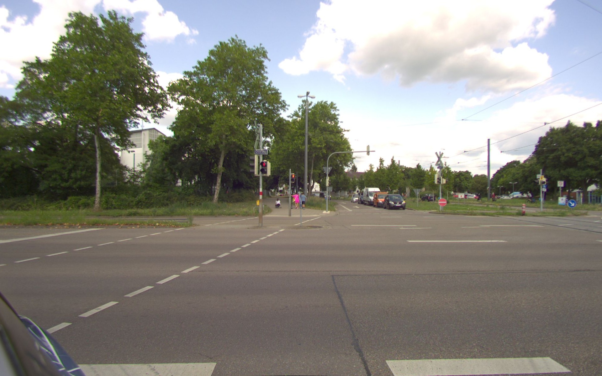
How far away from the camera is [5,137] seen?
892 inches

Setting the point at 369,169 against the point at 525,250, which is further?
the point at 369,169

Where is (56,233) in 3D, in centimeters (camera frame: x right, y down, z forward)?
(-872, 164, 1138)

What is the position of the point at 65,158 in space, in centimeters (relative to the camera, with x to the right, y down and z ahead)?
(-1935, -231, 2624)

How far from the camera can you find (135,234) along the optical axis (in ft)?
36.0

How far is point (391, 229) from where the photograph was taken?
12.6m

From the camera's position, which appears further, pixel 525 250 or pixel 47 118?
pixel 47 118

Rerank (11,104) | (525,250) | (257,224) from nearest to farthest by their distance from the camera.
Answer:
(525,250), (257,224), (11,104)

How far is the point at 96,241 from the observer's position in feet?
31.0

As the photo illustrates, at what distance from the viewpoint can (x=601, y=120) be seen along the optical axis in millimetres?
45214

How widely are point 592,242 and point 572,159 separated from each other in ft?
163

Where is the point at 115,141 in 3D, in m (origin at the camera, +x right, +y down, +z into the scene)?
(-17.26, -4.27, 29.89)

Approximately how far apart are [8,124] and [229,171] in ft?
58.6

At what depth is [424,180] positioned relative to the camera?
59160 mm

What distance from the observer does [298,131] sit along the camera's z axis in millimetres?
39592

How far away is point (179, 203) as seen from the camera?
94.4 ft

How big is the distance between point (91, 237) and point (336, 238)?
8092 mm

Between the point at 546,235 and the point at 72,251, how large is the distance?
47.6ft

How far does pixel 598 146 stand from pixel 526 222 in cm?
3954

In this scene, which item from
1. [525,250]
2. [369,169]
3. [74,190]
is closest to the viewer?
[525,250]

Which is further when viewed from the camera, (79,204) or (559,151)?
(559,151)

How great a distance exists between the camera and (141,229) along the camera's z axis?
40.2 feet

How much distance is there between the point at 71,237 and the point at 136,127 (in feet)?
64.7
